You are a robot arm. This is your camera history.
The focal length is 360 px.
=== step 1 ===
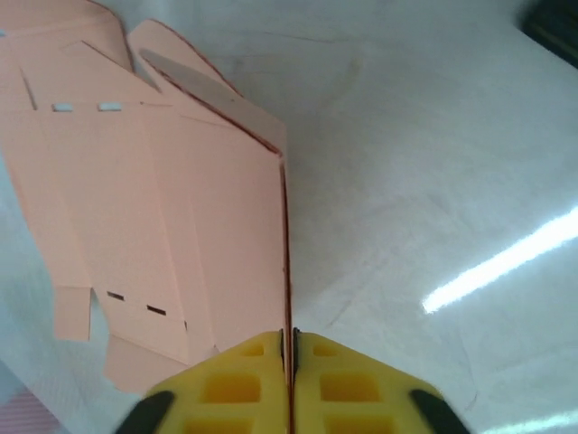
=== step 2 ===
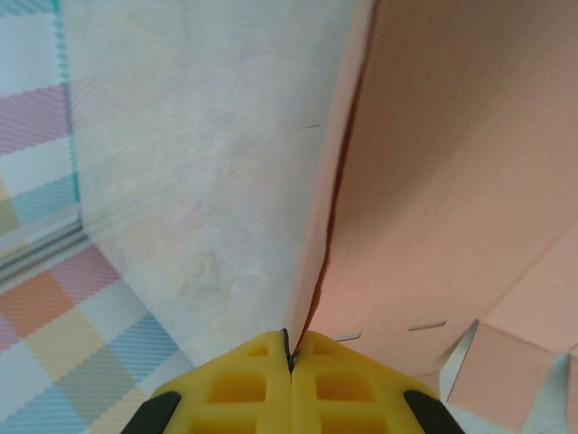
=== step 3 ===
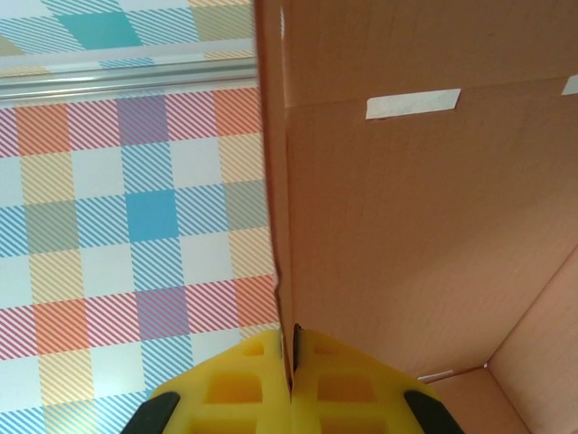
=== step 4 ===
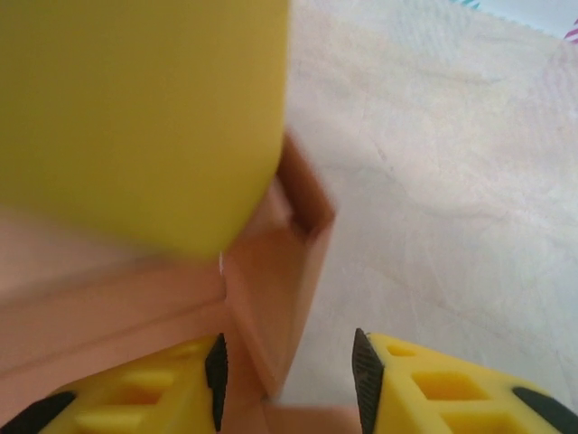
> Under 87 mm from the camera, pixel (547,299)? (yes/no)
No
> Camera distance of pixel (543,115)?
236 mm
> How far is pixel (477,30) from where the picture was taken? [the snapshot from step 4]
313 mm
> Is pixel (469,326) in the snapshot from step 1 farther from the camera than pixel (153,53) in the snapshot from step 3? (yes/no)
No
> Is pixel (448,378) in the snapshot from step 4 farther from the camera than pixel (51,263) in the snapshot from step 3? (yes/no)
No
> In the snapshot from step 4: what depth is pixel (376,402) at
72 mm
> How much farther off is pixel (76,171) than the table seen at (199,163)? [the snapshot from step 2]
243 mm
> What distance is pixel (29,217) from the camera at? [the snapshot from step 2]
551 mm
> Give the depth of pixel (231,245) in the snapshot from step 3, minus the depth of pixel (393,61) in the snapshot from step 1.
515 mm
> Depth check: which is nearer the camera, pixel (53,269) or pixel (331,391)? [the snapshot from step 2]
Pixel (331,391)
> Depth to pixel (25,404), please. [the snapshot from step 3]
606 mm
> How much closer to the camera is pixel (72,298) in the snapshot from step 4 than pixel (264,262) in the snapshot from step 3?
519 mm
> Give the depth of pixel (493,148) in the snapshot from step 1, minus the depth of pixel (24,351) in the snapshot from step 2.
-429 mm
